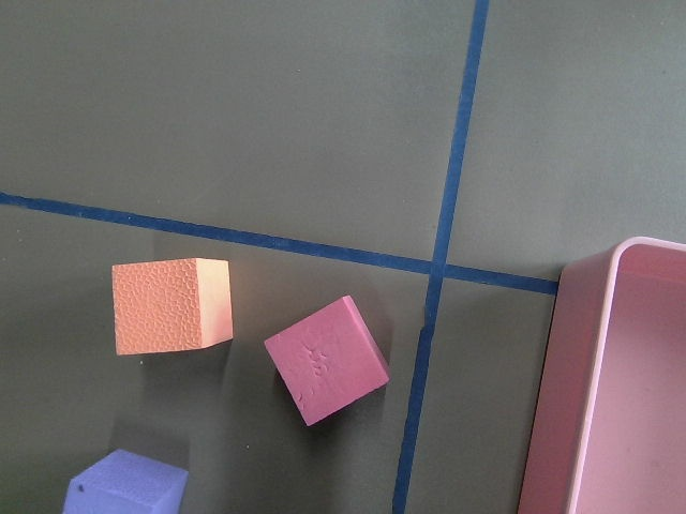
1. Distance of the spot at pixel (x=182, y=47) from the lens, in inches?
16 inches
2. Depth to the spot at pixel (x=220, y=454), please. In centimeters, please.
38 centimeters
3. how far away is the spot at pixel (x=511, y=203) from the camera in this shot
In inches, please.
14 inches
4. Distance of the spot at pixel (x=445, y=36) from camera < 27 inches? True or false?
true
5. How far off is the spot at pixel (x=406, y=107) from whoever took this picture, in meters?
0.38 meters
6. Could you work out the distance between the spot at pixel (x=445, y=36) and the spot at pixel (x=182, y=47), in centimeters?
21 centimeters
